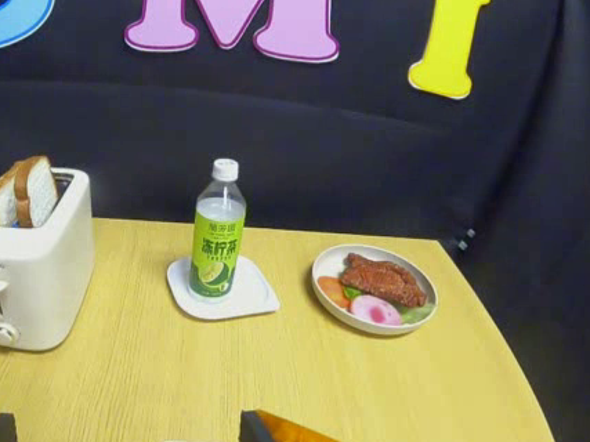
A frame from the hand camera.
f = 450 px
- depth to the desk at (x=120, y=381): 0.446 m.
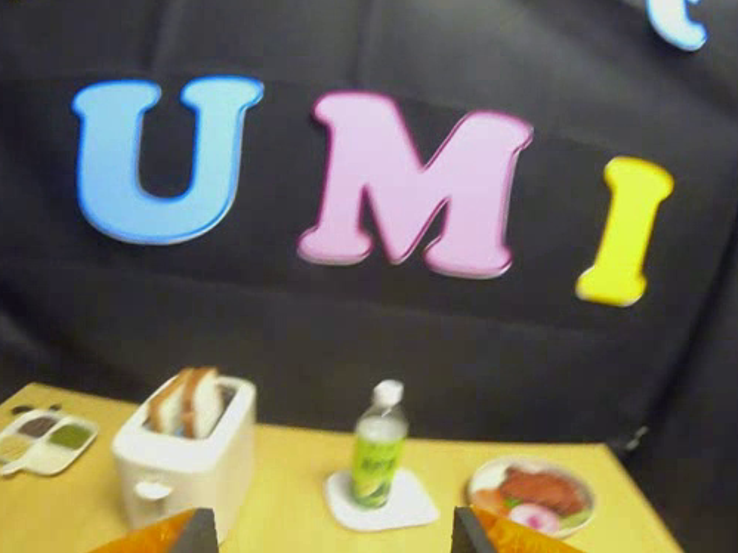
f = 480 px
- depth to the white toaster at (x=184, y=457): 0.443 m.
